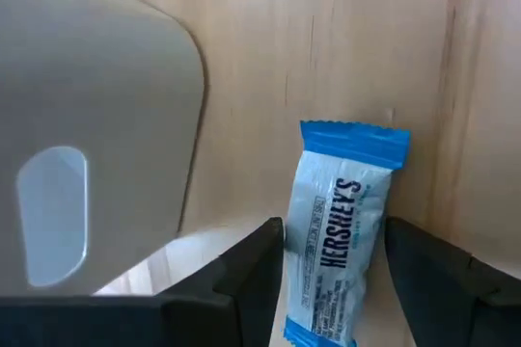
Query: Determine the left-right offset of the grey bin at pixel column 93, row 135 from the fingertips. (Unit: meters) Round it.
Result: 0.08 m to the left
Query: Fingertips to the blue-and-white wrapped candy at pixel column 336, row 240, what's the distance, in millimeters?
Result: 10 mm
